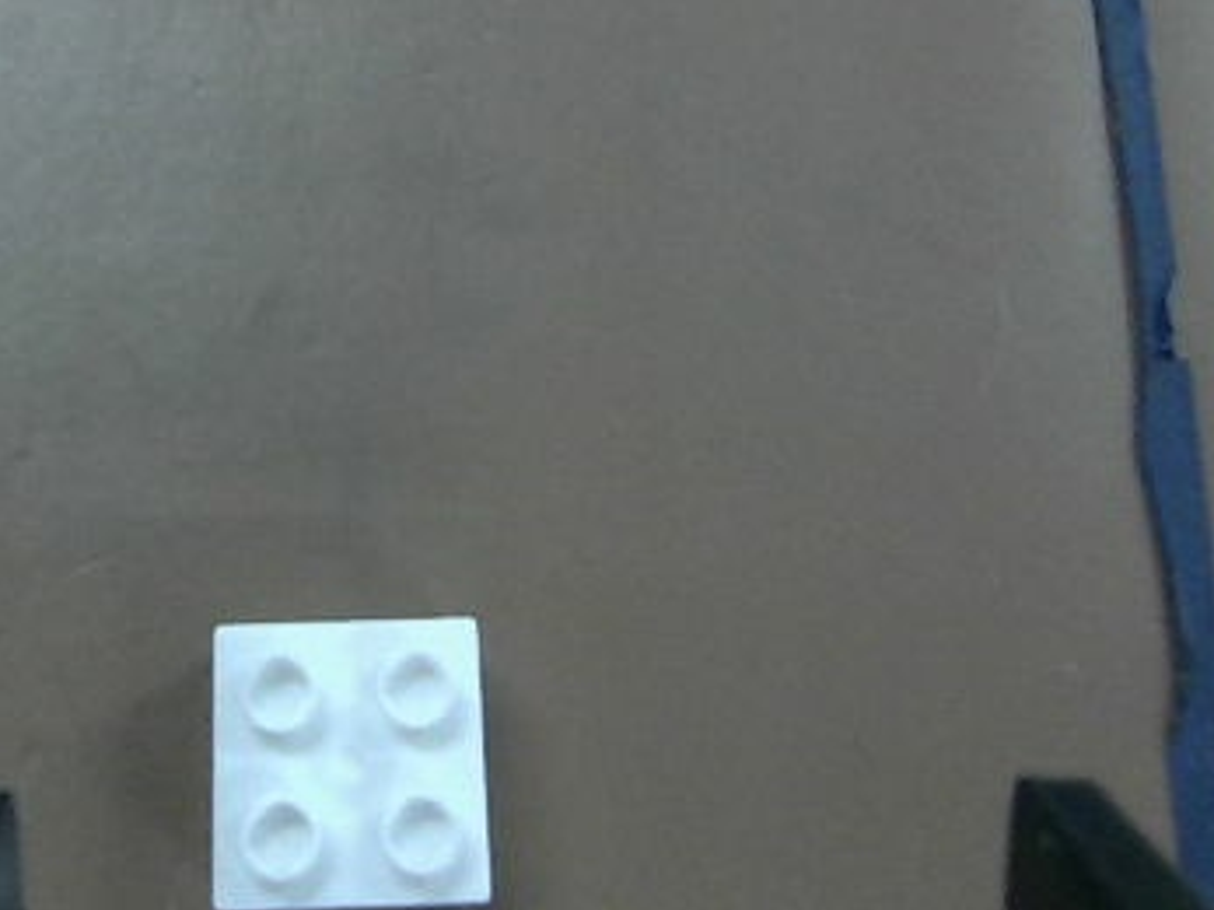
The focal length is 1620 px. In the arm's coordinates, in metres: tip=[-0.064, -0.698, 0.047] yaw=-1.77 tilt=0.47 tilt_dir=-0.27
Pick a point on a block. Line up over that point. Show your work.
Block: pixel (351, 722)
Going straight down, the gripper lands at: (486, 843)
Gap right in the picture ≈ -0.015 m
Gap up in the picture ≈ 0.014 m
Picture right, in the arm's axes = (cos(yaw), sin(yaw)) = (cos(-1.77), sin(-1.77)) = (-0.198, -0.980)
Picture up, in the arm's axes = (-sin(yaw), cos(yaw)) = (0.980, -0.198)
Move = gap right · picture right + gap up · picture up = -0.015 · (-0.198, -0.980) + 0.014 · (0.980, -0.198) = (0.017, 0.012) m
Target = tip + move = (-0.064, -0.698) + (0.017, 0.012) = (-0.047, -0.686) m
Distance to move = √(0.017² + 0.012²) = 0.021 m
Lined up already (within 0.02 m)? 0.021 ≥ 0.02, so no
